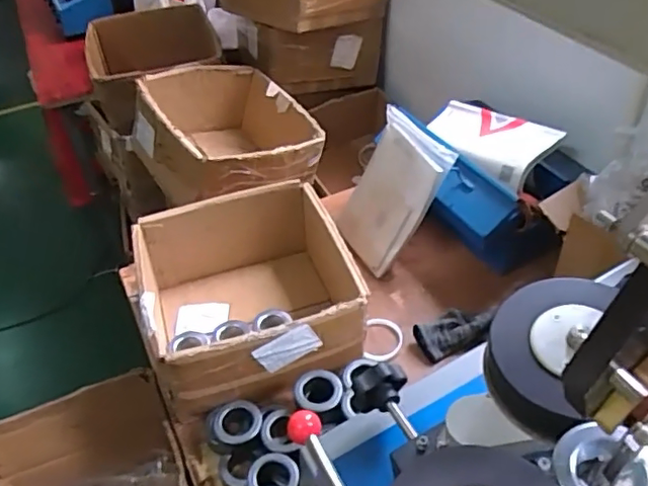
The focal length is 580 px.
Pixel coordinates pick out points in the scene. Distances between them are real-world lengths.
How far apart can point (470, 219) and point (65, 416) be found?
0.762m

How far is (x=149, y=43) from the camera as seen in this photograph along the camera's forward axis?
144.2 cm

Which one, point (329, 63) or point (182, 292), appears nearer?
point (182, 292)

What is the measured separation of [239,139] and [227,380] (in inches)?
30.07

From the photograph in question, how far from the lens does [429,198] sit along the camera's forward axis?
1.048 metres

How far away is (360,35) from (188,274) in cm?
75.3

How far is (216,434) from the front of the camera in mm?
825

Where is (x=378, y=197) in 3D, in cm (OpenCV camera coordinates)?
(10.4, -8.6, 111.5)

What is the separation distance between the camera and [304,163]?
4.123 ft

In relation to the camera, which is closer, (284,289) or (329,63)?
(284,289)

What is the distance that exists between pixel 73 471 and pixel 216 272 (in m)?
0.433

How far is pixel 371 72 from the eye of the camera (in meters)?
1.499

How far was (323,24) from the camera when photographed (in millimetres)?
1311

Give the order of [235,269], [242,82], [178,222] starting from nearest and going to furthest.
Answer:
[178,222] < [235,269] < [242,82]

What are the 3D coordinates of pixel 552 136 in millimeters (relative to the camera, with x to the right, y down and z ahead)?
(396, -185, 1010)

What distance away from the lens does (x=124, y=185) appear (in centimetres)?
149.0

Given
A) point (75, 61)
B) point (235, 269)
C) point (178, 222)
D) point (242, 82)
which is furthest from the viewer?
point (75, 61)

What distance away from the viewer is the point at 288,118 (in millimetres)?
1312

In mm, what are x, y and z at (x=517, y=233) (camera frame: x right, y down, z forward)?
(337, -17, 1012)

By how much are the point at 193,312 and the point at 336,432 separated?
441mm

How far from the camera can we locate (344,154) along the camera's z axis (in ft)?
5.189

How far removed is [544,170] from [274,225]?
19.53 inches

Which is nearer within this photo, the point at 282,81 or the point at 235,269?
the point at 235,269
